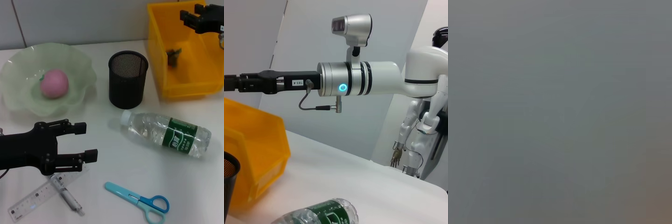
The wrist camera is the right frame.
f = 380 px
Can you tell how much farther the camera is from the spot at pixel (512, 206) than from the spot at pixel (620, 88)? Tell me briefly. 3.0 inches more distance.
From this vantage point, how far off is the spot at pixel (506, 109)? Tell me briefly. Estimated at 14.4 inches.
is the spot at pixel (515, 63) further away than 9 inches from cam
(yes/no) yes
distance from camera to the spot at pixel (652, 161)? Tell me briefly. It's roughly 12.4 inches from the lens.
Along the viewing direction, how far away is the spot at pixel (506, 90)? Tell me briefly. 14.2 inches, roughly.
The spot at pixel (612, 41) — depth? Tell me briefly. About 12.1 inches from the camera.
